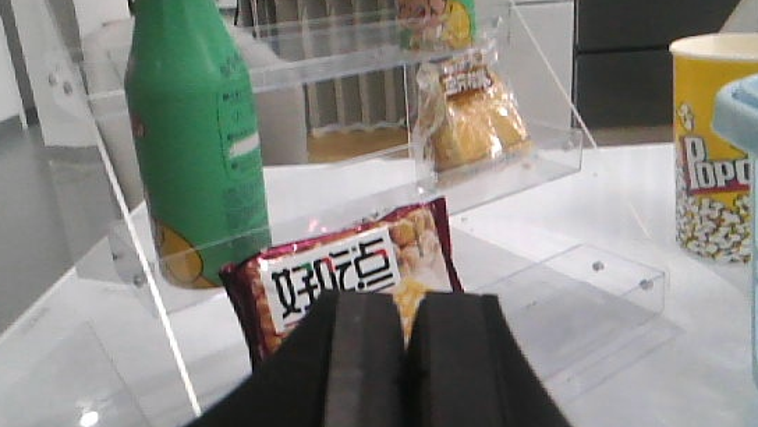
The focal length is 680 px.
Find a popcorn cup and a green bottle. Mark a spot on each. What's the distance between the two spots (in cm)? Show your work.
Popcorn cup: pixel (712, 173), depth ≈ 56.8 cm
Green bottle: pixel (187, 84), depth ≈ 35.0 cm
Offset across the image ≈ 36.6 cm
Depth offset = 56.8 − 35.0 = 21.8 cm
Distance = √(offset across the image² + depth offset²) = √(36.6² + 21.8²) = 42.6 cm
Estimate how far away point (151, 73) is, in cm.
35.0
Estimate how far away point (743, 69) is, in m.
0.523
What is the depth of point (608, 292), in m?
0.557
